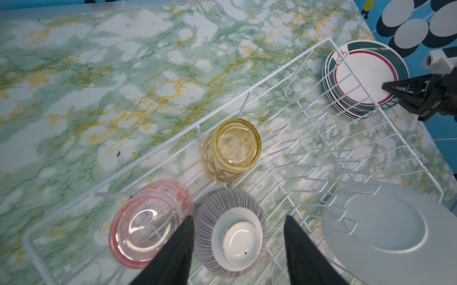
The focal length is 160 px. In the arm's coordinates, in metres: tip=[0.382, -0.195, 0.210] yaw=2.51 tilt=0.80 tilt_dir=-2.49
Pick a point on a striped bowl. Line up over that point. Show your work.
Striped bowl: at (230, 234)
Going straight down, the gripper lands at: (206, 200)
Offset right in the image: about 0.024 m
Offset up in the image: about -0.034 m
Image right, in the arm's axes = (cos(yaw), sin(yaw)) = (cos(2.51), sin(2.51)) = (-0.807, 0.590)
Image up, in the arm's axes = (-sin(yaw), cos(yaw)) = (-0.590, -0.807)
Move = offset right * image right + offset up * image up = 0.024 * (-0.807, 0.590) + (-0.034) * (-0.590, -0.807) = (0.001, 0.042) m
New position = tip + move = (0.382, -0.195) + (0.001, 0.042) = (0.383, -0.153) m
Distance to move = sqrt(0.001^2 + 0.042^2) = 0.042 m
Lined up before moving (within 0.02 m)? 0.042 >= 0.02, so no
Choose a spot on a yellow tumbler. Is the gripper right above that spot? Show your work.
Yellow tumbler: at (235, 145)
Going straight down, the gripper lands at: (206, 200)
Offset right in the image: about 0.022 m
Offset up in the image: about 0.063 m
Image right, in the arm's axes = (cos(yaw), sin(yaw)) = (cos(2.51), sin(2.51)) = (-0.807, 0.590)
Image up, in the arm's axes = (-sin(yaw), cos(yaw)) = (-0.590, -0.807)
Move = offset right * image right + offset up * image up = 0.022 * (-0.807, 0.590) + 0.063 * (-0.590, -0.807) = (-0.055, -0.038) m
New position = tip + move = (0.382, -0.195) + (-0.055, -0.038) = (0.327, -0.233) m
Distance to move = sqrt((-0.055)^2 + (-0.038)^2) = 0.067 m
Lined up (within 0.02 m)? 0.067 >= 0.02, so no
